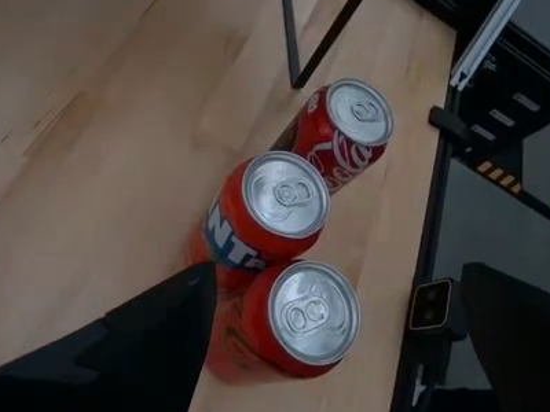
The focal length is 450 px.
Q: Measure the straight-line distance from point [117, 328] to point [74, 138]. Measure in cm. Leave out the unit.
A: 31.2
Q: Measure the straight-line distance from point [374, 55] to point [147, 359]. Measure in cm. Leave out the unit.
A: 51.4
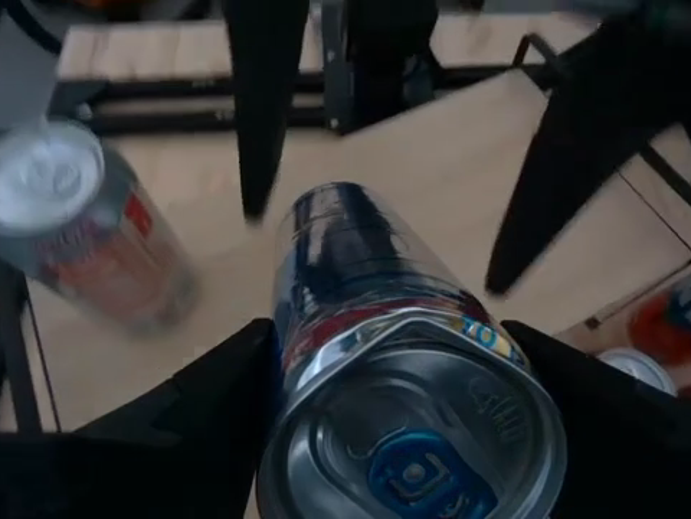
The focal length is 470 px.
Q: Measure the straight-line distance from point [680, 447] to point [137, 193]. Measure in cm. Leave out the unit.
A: 21.1
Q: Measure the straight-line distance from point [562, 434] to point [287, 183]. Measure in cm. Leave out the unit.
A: 28.2
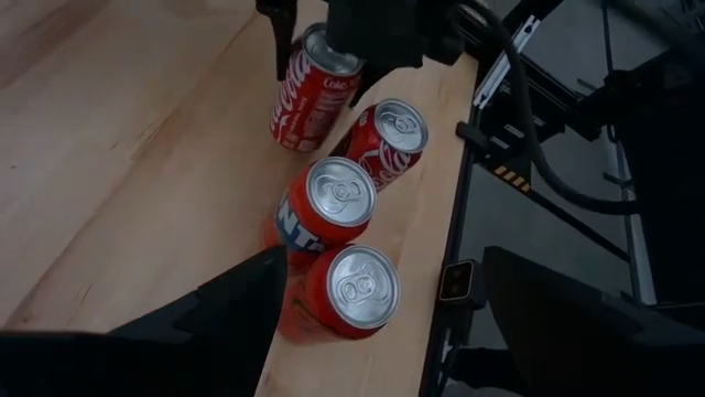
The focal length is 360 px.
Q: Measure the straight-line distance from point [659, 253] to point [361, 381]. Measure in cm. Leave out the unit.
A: 256.4
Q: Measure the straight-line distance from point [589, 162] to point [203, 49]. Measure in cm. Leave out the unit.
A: 262.6
